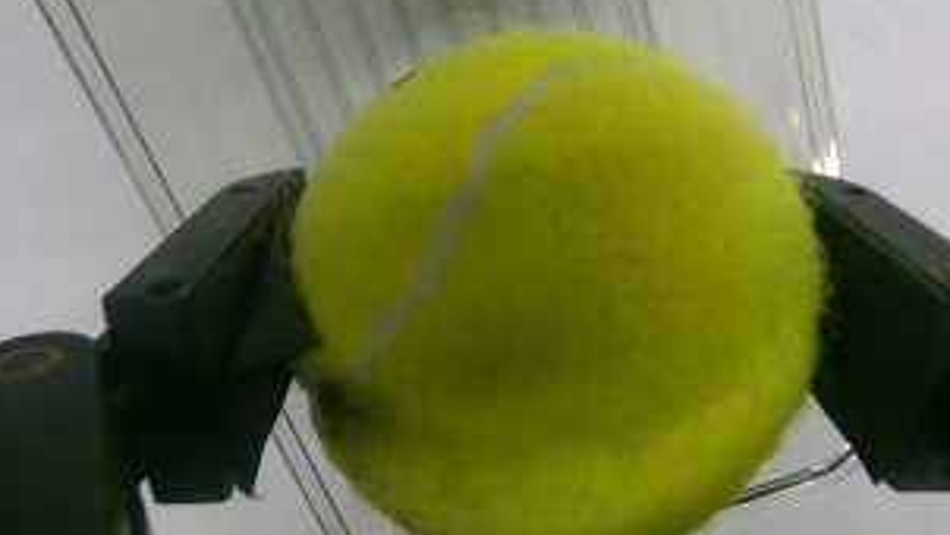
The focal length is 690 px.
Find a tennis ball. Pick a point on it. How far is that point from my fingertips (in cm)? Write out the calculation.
Where the fingertips would meet: at (540, 228), depth ≈ 10.8 cm
Tennis ball: at (558, 250), depth ≈ 7.5 cm
Forward = object depth − fingertip depth = 7.5 − 10.8 = -3.3 cm
Right of the fingertips ≈ 0.1 cm
Down from the fingertips ≈ 0.4 cm
Total distance = √(forward² + right² + down²) = √((-3.3)² + 0.1² + 0.4²) = 3.3 cm
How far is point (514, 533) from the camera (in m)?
0.08
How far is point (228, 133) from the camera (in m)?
0.15
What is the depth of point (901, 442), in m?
0.08
